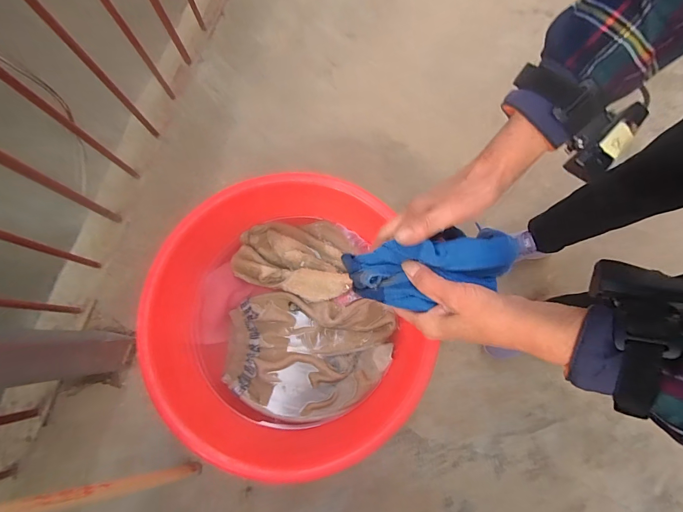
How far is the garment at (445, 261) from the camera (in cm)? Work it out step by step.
Opposite edges: (349, 276), (518, 254)
True size: about 16.6 cm
Size in pixels = sqrt((518 - 349)^2 + (276 - 254)^2) = 170 px
Focal length: about 360 px
Depth = focal length * true size / size in pixels = 360 * 16.6 / 170 = 35.2 cm
